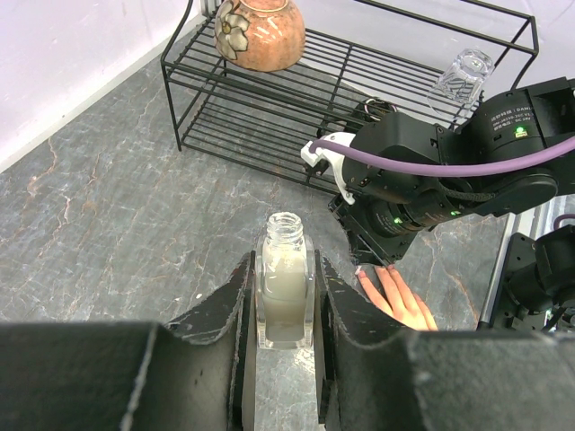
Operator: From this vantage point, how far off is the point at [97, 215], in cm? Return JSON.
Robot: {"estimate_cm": 50.0}
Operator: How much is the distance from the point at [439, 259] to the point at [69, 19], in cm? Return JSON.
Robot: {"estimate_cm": 67.1}
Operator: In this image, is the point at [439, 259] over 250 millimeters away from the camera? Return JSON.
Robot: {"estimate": true}
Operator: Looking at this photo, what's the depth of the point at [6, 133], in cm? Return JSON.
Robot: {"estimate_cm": 52.0}
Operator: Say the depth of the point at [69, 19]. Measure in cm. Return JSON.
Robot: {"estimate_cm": 52.6}
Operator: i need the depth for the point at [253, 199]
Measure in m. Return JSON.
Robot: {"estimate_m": 0.546}
